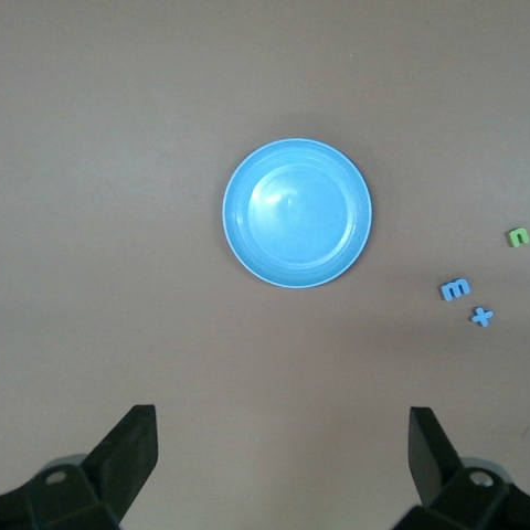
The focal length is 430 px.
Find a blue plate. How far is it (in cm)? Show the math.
Position in the image: (297, 207)
Edges: (223, 213), (371, 213)
Size in the image = 371 − 223 = 148 px
True size ≈ 19.9 cm
Distance from the camera = focal length × true size / size in the image = 430 × 19.9 / 148 = 57.8 cm
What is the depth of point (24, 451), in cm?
63.9
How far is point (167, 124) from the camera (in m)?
0.580
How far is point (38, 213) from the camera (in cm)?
59.4
